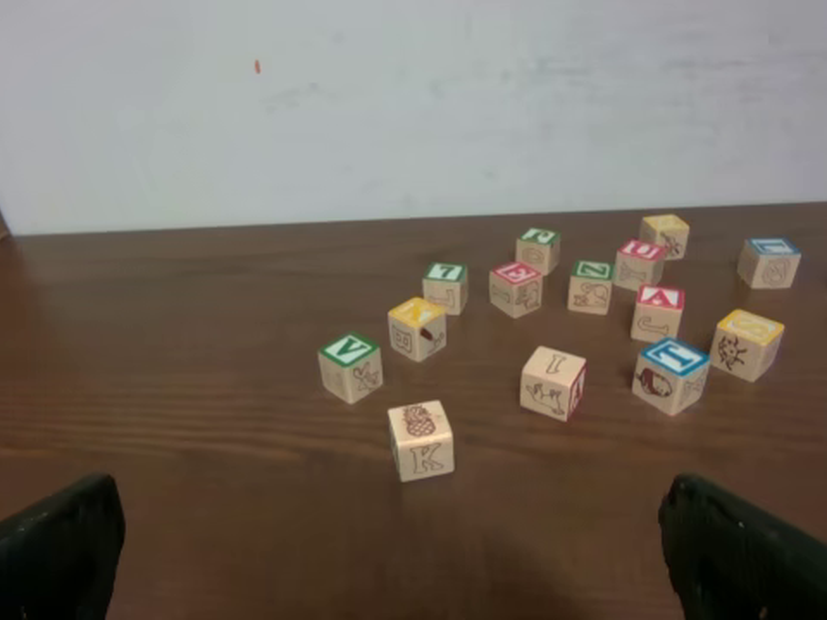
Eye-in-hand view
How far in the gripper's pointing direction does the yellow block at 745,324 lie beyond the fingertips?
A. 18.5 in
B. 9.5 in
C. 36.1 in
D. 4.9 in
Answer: B
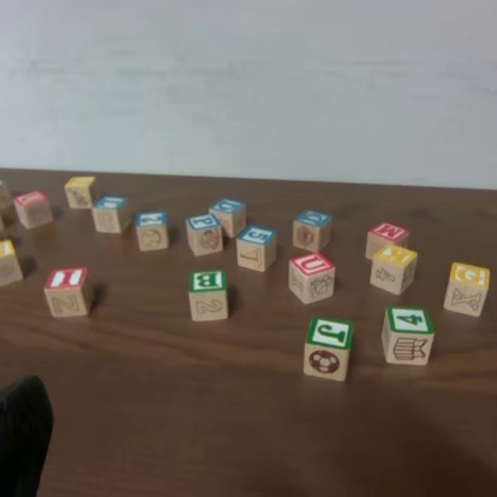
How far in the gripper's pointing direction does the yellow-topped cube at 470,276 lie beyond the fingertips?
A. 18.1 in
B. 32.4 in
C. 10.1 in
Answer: C
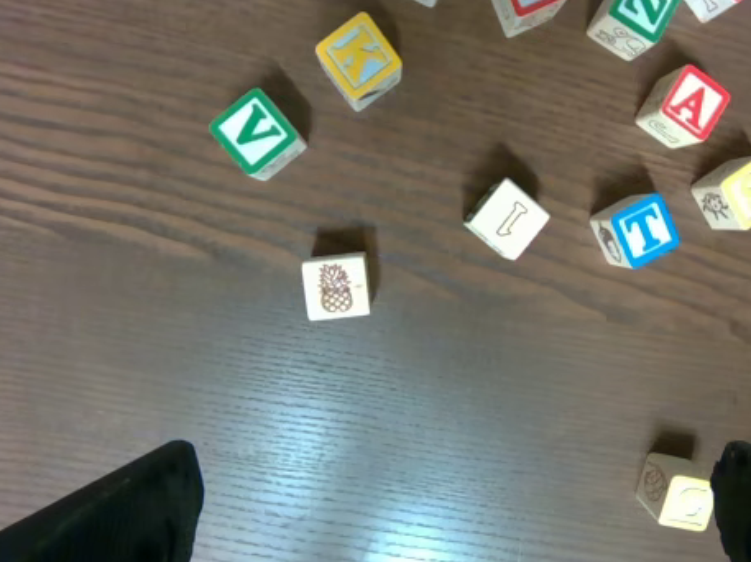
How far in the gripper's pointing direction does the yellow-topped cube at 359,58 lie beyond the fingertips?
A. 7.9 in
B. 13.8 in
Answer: A
